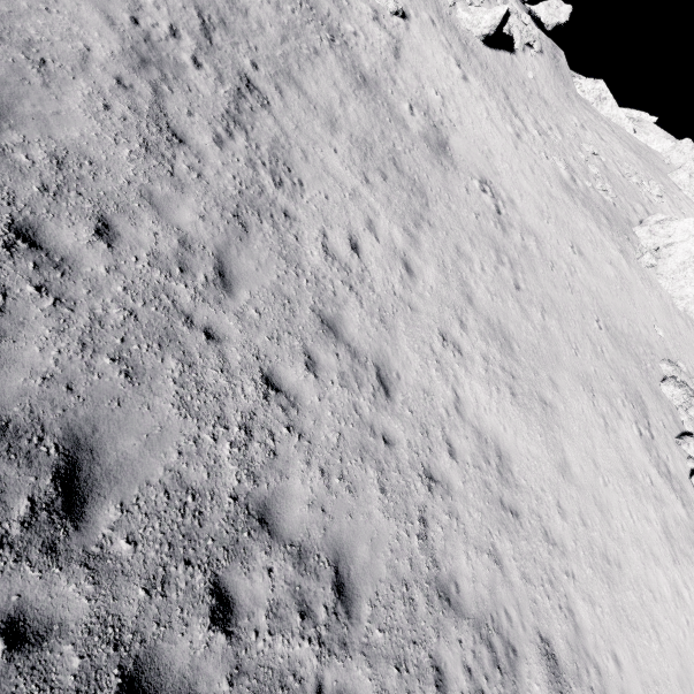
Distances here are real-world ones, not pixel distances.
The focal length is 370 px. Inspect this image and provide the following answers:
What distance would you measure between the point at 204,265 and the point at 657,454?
16.8 metres

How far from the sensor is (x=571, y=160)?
2446 centimetres

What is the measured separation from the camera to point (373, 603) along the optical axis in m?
6.10

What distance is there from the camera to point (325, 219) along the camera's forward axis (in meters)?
9.81

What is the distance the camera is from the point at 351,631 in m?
5.70

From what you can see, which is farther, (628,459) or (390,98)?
(390,98)

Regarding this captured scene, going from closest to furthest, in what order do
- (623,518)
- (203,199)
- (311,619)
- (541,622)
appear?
(311,619)
(203,199)
(541,622)
(623,518)

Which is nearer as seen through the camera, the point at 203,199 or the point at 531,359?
the point at 203,199

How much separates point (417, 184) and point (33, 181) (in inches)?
446

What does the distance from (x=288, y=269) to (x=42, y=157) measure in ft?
14.5

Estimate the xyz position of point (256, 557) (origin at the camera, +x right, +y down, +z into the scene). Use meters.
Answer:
(-1.29, 2.99, 5.32)

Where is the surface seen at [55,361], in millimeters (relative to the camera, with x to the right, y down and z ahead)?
(-3733, 186, 4787)

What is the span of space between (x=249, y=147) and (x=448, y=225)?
749 centimetres

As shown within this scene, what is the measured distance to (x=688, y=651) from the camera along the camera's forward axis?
10243 millimetres

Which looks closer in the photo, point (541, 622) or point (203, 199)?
point (203, 199)

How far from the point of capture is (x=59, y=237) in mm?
5476

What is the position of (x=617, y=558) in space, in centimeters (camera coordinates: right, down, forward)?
(768, 600, 1045)

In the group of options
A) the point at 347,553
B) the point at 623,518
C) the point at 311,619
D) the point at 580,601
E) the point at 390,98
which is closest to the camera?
the point at 311,619

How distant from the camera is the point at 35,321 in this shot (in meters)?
4.83

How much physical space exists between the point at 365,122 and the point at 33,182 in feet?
36.6

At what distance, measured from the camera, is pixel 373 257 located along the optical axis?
10.3 metres

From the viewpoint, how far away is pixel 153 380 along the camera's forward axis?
5.47 metres

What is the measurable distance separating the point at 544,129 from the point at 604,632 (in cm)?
2802
